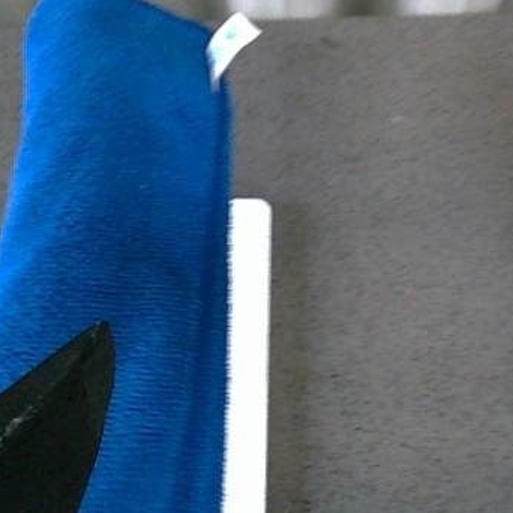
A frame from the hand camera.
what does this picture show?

A close view of a blue towel-like cloth beside a white bar on a grey-brown speckled surface, with part of a dark gripper at the edge.

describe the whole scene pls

A blue cloth with a small white tag lies along the left side of a speckled grey-brown surface. A long white bar with a rounded end sticks out from along the cloth's right edge. A dark, blurry part, probably the gripper, shows in the lower left corner.

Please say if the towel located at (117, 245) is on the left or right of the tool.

Left

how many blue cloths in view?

Just one

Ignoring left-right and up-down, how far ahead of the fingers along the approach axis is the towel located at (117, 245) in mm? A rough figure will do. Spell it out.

One hundred nineteen millimetres

